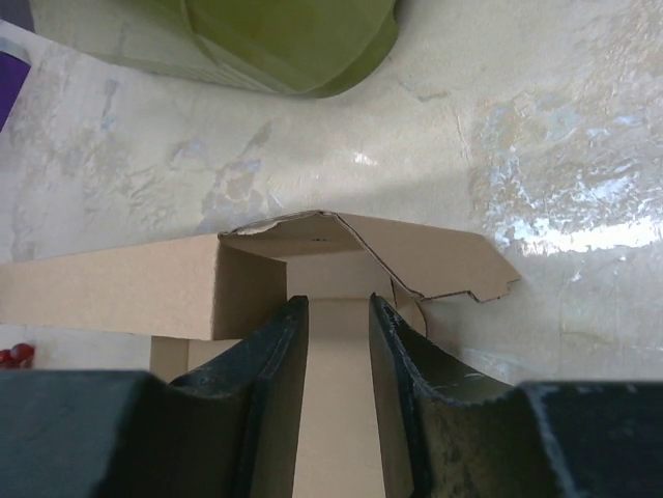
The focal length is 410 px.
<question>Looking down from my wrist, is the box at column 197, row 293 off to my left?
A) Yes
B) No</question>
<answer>A) Yes</answer>
